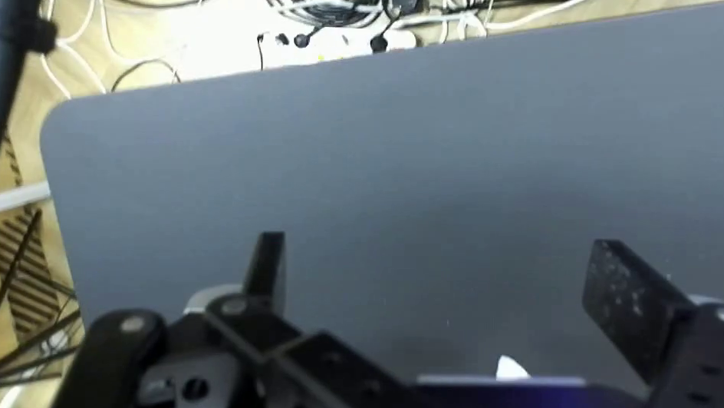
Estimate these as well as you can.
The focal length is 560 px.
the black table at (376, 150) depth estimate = 521 mm
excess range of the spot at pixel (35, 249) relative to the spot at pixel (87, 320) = 1024 mm
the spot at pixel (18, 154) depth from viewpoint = 1798 mm
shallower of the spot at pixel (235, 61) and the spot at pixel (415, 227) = The spot at pixel (415, 227)
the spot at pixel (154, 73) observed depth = 1636 mm
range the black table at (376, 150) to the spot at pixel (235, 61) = 1171 mm
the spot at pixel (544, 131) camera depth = 489 mm
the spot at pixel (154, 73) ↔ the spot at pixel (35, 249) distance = 645 mm
